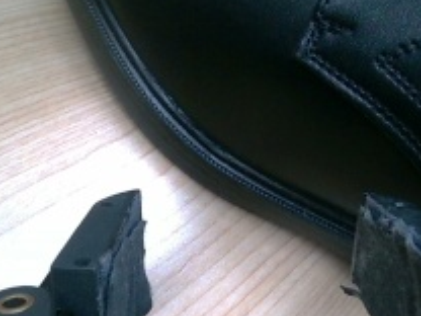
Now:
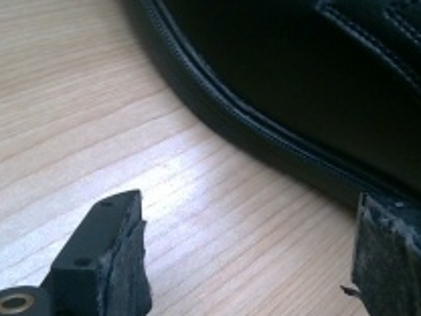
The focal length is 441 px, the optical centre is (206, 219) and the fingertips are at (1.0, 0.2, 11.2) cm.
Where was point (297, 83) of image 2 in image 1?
[278, 132]
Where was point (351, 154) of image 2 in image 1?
[339, 206]
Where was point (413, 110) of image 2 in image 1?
[408, 169]
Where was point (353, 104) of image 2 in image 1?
[341, 157]
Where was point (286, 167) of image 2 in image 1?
[267, 214]
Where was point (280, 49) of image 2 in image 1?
[258, 96]
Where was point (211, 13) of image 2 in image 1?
[180, 53]
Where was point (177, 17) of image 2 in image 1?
[142, 55]
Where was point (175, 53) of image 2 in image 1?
[142, 95]
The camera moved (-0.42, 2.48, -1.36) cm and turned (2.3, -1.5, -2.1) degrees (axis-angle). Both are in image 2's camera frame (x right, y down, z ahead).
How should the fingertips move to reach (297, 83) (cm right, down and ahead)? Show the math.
Match in image 1: (278, 132)
Lens distortion: small
Without the rotation = (278, 132) rotated by (-2.3, 1.5, 2.1) degrees = (292, 153)
Shift in y = 153 - 83 = 70 px
Pixels from centre = 153 - 219 = -66 px
Depth = (focal length · move down - pixels from centre · move ahead) / shift = (441 · 2.48 - (-66) · (-1.36)) / 70 = (1093.68 - 89.76) / 70 = 1003.92 / 70 = 14.3 cm
Right of the camera = (x - centre x) · depth / focal length = (297 - 206) · 14.3 / 441 = 3.0 cm
Down from the camera = (y - centre y) · depth / focal length = (83 - 219) · 14.3 / 441 = -4.4 cm
From the fingertips = (right, down, depth) - fingertips = (3.0, -4.4, 14.3) - (1.0, 0.2, 11.2) = (2.0, -4.6, 3.1) cm
Between the fingers? no
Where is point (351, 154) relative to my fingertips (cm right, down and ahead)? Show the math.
Match in image 1: (339, 206)
Lens distortion: small
Without the rotation = (339, 206) rotated by (-2.3, 1.5, 2.1) degrees = (352, 229)
Shift in y = 229 - 154 = 75 px
Pixels from centre = 229 - 219 = 10 px
Depth = (focal length · move down - pixels from centre · move ahead) / shift = (441 · 2.48 - 10 · (-1.36)) / 75 = (1093.68 - (-13.6)) / 75 = 1107.28 / 75 = 14.8 cm
Right of the camera = (x - centre x) · depth / focal length = (351 - 206) · 14.8 / 441 = 4.9 cm
Down from the camera = (y - centre y) · depth / focal length = (154 - 219) · 14.8 / 441 = -2.2 cm
From the fingertips = (right, down, depth) - fingertips = (4.9, -2.2, 14.8) - (1.0, 0.2, 11.2) = (3.9, -2.4, 3.6) cm
Between the fingers? no
